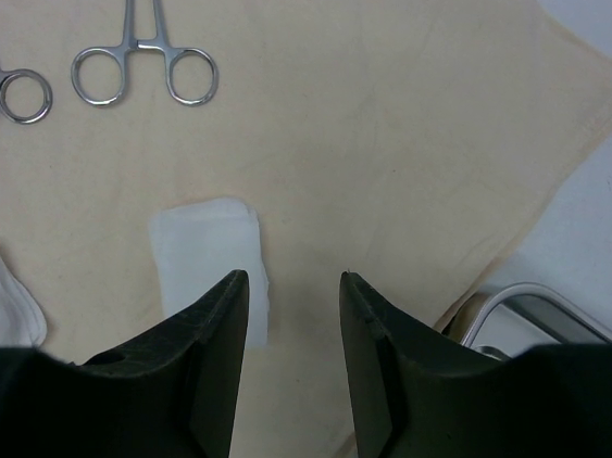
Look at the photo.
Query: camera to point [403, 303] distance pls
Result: Approximately 23.3cm.
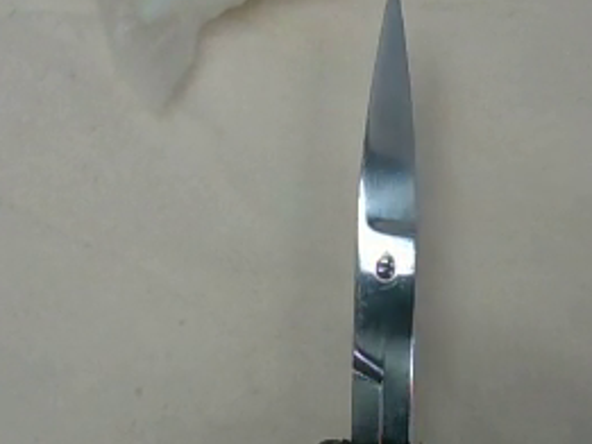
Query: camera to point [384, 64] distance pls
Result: Approximately 17.1cm.
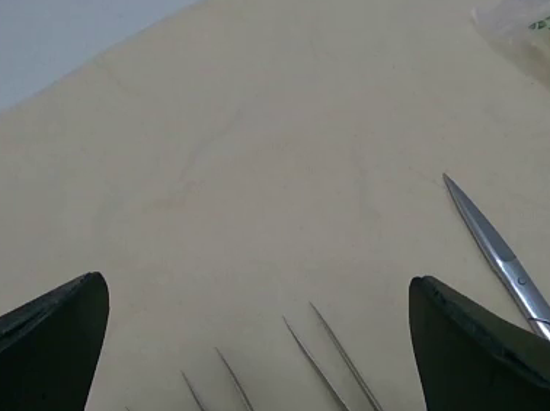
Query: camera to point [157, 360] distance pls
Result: Approximately 22.2cm.
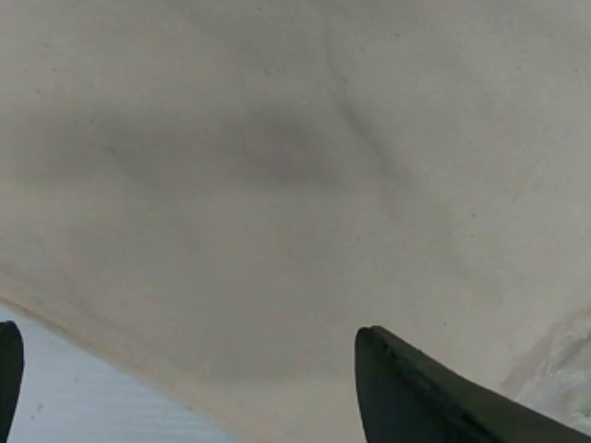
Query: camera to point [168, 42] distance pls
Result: Approximately 20.4cm.
